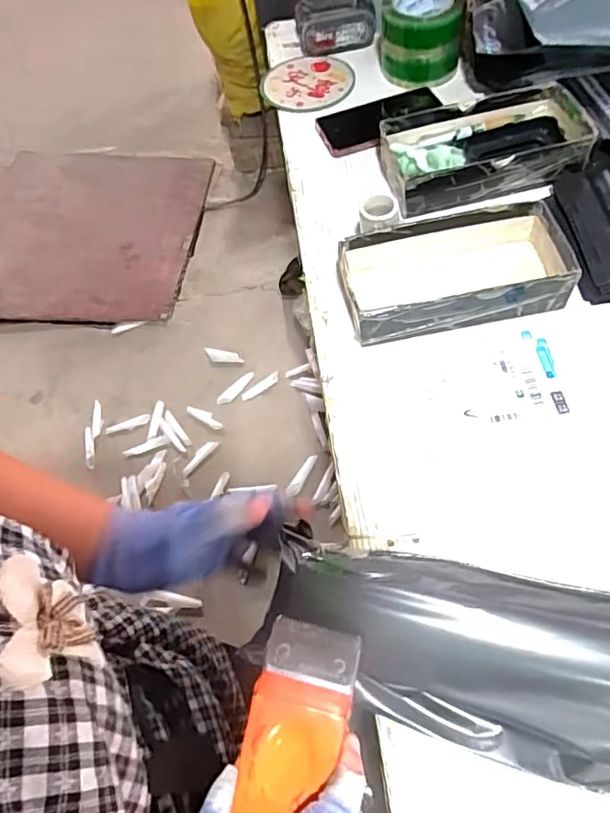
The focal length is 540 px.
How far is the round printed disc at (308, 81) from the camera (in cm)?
78.4
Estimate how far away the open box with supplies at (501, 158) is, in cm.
63.3
